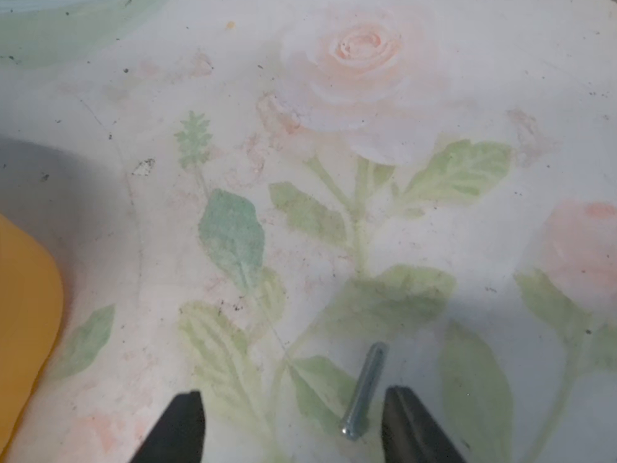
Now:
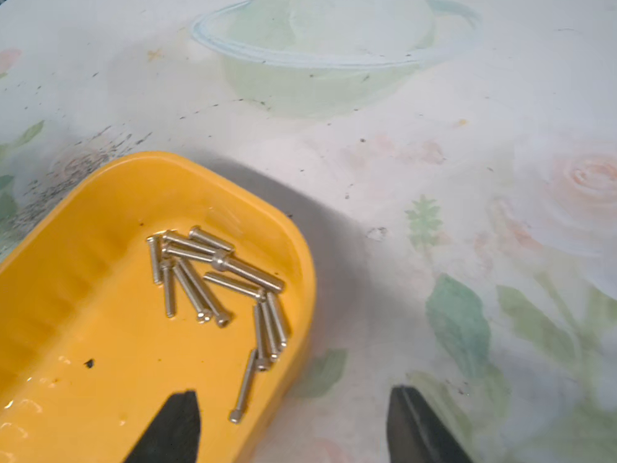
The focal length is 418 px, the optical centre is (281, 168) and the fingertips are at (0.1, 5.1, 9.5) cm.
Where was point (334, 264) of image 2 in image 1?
[97, 215]
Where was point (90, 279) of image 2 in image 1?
out of view
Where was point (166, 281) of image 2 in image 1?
out of view
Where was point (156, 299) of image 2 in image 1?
out of view
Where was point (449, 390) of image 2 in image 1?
[224, 310]
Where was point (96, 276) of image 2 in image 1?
out of view
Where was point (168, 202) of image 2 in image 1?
out of view
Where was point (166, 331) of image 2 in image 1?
out of view
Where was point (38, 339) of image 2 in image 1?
out of view
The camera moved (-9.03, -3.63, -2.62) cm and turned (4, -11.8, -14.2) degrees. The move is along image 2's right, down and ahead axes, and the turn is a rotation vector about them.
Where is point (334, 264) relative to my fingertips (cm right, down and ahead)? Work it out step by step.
Same point in image 1: (97, 215)
Lens distortion: small
Corrected for the turn = (97, 215) rotated by (-4, 11.8, 14.2) degrees = (182, 207)
Parallax in x = 182 - 334 = -152 px
Pixels from centre = 182 - 281 = -99 px
Depth = (focal length * move right - pixels from centre * move ahead) / parallax = (418 * (-9.03) - (-99) * (-2.62)) / (-152) = (-3774.54 - 259.38) / (-152) = -4033.92 / (-152) = 26.5 cm
Right of the camera: about 3.4 cm
Down from the camera: about 5.7 cm
Offset = (right, down, depth) - fingertips = (3.4, 5.7, 26.5) - (0.1, 5.1, 9.5) = (3.3, 0.6, 17.0) cm
Would the fingertips close on that exact spot? no
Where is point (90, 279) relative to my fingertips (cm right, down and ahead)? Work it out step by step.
Same point in image 1: out of view, so can't triangulate
Estimated depth: about 27.9 cm
Right of the camera: about -12.8 cm
Down from the camera: about 7.0 cm
Offset = (right, down, depth) - fingertips = (-12.8, 7.0, 27.9) - (0.1, 5.1, 9.5) = (-12.9, 1.9, 18.4) cm
Would the fingertips close on that exact spot? no
